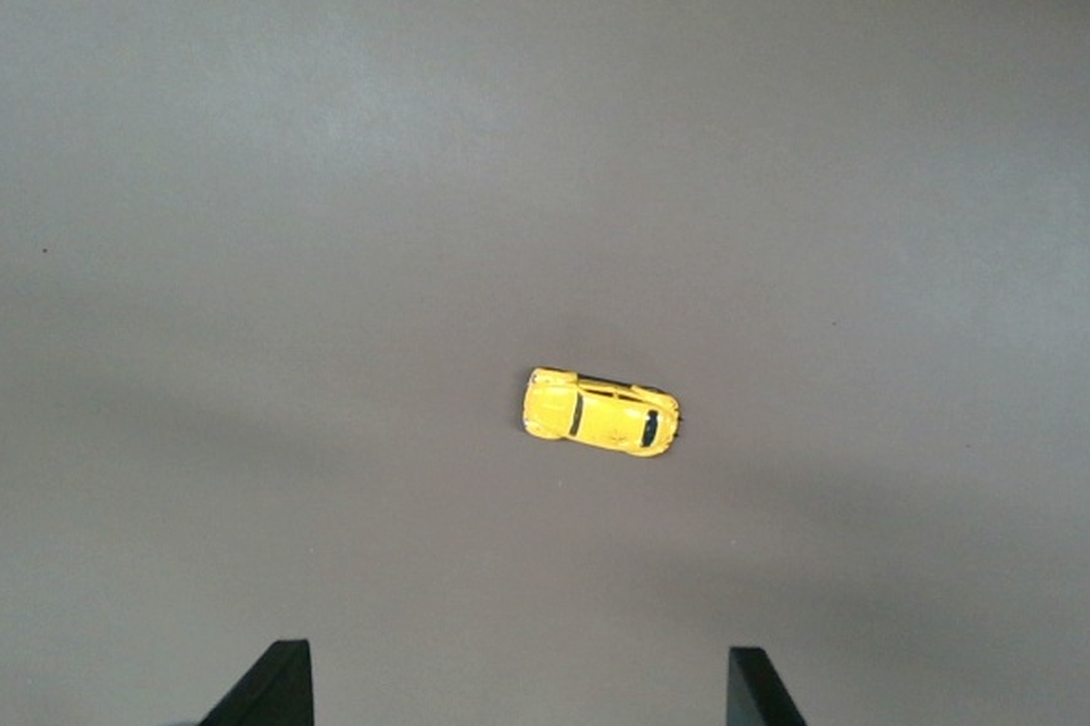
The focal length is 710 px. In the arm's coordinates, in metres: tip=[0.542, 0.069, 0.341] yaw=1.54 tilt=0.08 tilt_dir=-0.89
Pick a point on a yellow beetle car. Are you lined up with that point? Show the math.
Yellow beetle car: at (601, 413)
Spot straight below the gripper: (579, 414)
Gap right in the image ~ 0.015 m
Gap up in the image ~ 0.000 m
Image right, in the arm's axes = (cos(yaw), sin(yaw)) = (cos(1.54), sin(1.54)) = (0.031, 1.000)
Image up, in the arm's axes = (-sin(yaw), cos(yaw)) = (-1.000, 0.031)
Move = gap right * image right + gap up * image up = 0.015 * (0.031, 1.000) + 0.000 * (-1.000, 0.031) = (0.000, 0.015) m
New position = tip + move = (0.542, 0.069) + (0.000, 0.015) = (0.542, 0.084) m
Distance to move = sqrt(0.000**2 + 0.015**2) = 0.015 m
Lined up (within 0.02 m)? 0.015 < 0.02, so yes
